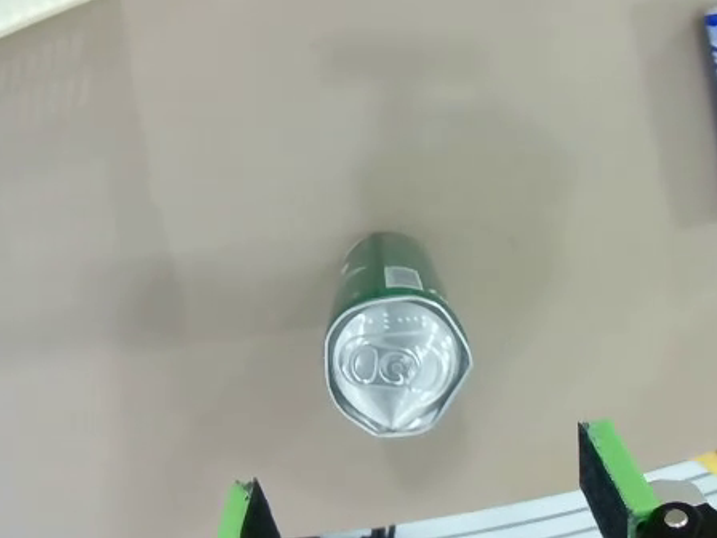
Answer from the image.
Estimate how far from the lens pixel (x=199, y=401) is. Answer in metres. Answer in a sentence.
Along the camera's viewing axis, pixel (x=199, y=401) is 0.330 m out.
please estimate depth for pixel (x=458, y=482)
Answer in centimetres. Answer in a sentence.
Pixel (x=458, y=482) sits 36.2 cm from the camera.
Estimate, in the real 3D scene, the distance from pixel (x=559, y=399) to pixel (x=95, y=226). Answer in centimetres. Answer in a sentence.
Measured point to point, pixel (x=559, y=399) and pixel (x=95, y=226) are 29.8 cm apart.
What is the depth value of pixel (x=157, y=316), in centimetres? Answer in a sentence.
Along the camera's viewing axis, pixel (x=157, y=316) is 31.5 cm out.
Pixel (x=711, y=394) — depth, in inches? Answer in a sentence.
The depth of pixel (x=711, y=394) is 14.2 in.
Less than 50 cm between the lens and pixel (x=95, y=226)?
yes
